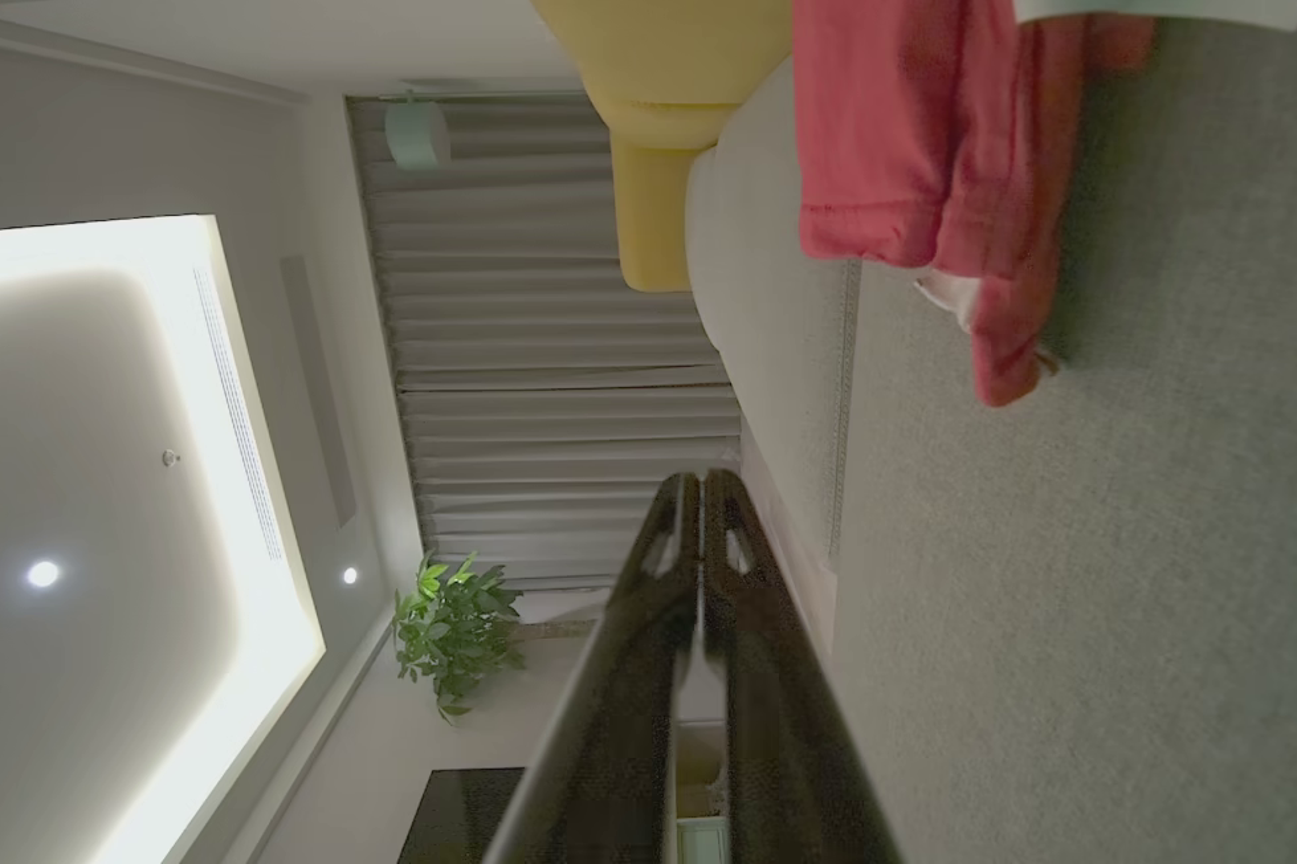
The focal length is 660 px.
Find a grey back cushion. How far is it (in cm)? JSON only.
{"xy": [774, 296], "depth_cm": 70.7}
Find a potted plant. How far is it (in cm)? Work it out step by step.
Pixel: (456, 616)
Endpoints: (454, 571), (462, 713)
Span in pixels = √((462 - 454)² + (713 - 571)²) = 142 px
Physical span ≈ 73.9 cm
Depth = focal length × physical span / span in pixels = 660 × 73.9 / 142 = 343.5 cm
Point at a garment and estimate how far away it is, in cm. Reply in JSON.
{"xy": [938, 86], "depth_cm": 14.9}
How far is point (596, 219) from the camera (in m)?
3.611
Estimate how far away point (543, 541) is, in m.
4.241
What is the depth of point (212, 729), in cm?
281.7
